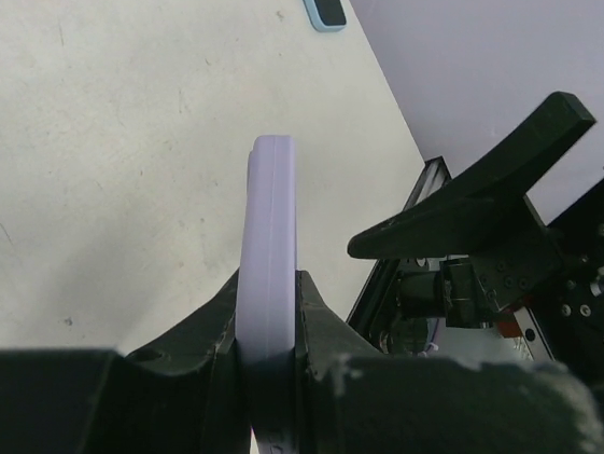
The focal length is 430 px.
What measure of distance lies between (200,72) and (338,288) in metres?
0.273

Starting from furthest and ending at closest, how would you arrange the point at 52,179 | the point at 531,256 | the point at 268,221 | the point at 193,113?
the point at 193,113, the point at 52,179, the point at 531,256, the point at 268,221

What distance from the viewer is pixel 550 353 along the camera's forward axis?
0.205 m

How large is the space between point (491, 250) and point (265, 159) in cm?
16.5

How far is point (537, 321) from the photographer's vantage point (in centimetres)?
21.4

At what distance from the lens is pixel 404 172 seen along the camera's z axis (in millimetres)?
667

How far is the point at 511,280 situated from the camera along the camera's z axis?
218mm

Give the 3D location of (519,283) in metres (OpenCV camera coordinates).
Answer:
(0.109, 0.028, 0.214)

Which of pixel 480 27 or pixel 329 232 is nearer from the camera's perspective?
pixel 329 232

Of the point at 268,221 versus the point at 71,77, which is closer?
the point at 268,221

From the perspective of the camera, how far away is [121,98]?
320 millimetres

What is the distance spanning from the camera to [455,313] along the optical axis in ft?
1.652

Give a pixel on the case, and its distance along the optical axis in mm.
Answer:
(269, 277), 93 mm

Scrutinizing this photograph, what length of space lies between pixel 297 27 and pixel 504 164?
39.4 centimetres

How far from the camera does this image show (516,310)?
225mm

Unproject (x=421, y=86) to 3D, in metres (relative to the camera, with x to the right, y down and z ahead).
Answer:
(0.197, -0.231, 0.701)

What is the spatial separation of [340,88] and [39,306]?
443mm

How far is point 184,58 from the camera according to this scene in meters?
0.373
